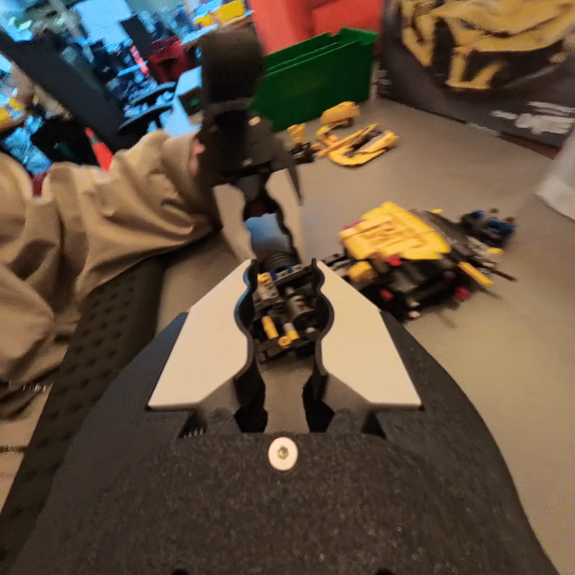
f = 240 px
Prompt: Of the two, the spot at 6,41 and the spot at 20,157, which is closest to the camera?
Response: The spot at 6,41.

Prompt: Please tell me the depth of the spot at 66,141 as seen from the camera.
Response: 2.65m.

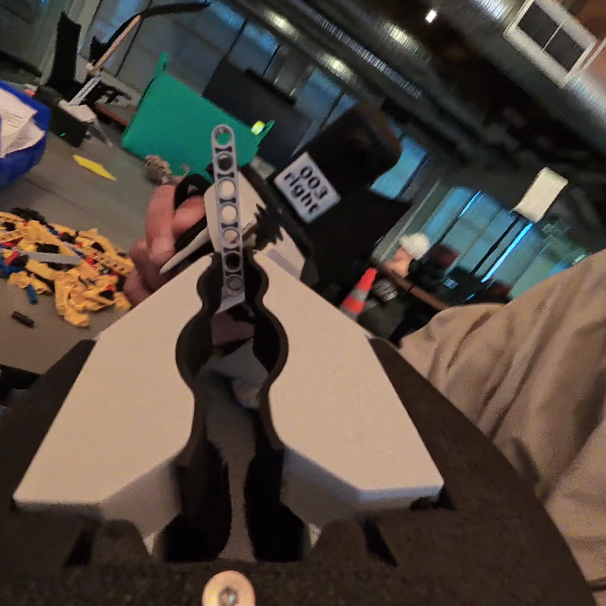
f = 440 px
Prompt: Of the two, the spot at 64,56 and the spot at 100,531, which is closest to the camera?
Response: The spot at 100,531.

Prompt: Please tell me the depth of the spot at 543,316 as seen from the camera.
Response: 0.44m.

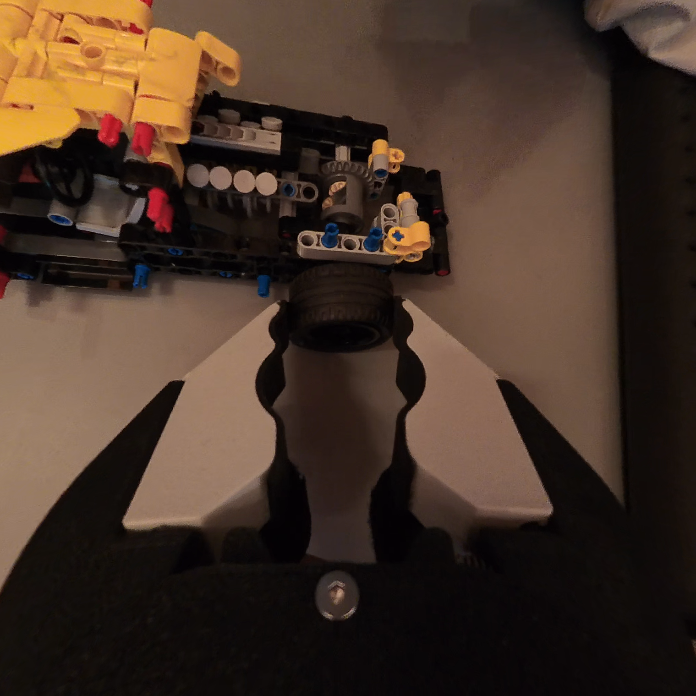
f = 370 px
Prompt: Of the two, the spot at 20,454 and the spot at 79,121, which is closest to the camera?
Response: The spot at 79,121.

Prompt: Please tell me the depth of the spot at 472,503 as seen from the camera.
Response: 0.07m.

